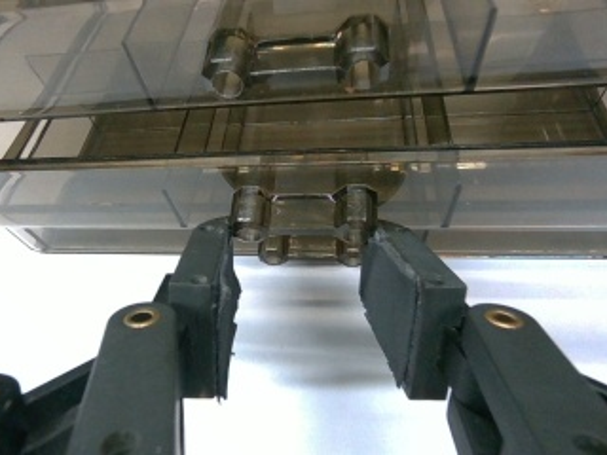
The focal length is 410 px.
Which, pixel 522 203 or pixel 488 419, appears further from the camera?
pixel 522 203

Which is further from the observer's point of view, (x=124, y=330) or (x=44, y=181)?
(x=44, y=181)

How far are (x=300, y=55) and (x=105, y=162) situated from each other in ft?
0.193

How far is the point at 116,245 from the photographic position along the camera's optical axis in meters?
0.152

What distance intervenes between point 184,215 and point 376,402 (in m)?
0.079

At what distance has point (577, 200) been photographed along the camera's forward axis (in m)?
0.110

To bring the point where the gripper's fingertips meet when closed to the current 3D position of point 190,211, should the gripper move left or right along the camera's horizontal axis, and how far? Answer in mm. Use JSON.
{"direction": "left", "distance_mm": 25}

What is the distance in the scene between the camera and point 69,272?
15.7 centimetres

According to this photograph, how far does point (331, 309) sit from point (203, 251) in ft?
0.234

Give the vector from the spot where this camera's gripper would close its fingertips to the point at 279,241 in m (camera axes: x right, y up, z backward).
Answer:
(-0.006, 0.002, -0.018)

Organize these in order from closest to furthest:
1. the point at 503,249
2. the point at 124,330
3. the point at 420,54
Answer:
the point at 124,330
the point at 420,54
the point at 503,249

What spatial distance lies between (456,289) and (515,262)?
0.086m

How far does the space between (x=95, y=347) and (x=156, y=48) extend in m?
0.106

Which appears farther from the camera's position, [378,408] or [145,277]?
[145,277]

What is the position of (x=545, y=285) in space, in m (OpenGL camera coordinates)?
(0.078, -0.019, -0.142)

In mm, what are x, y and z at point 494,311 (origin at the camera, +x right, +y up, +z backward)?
(32, -14, -72)

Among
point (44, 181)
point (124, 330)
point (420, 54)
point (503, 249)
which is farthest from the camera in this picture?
point (503, 249)

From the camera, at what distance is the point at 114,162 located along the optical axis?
0.339ft

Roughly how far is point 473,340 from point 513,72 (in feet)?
0.183

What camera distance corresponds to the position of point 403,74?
0.089m

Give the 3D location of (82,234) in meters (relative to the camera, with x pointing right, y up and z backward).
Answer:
(-0.084, -0.002, -0.149)

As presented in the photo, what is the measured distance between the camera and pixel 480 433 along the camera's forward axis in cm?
6.7

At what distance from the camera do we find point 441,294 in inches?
2.87

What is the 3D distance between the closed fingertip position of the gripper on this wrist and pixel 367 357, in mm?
45

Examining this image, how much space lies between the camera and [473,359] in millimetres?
68

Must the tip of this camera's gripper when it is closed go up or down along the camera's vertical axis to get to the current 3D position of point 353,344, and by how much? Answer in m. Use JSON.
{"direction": "down", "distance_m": 0.031}

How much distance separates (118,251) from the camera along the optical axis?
15.5cm
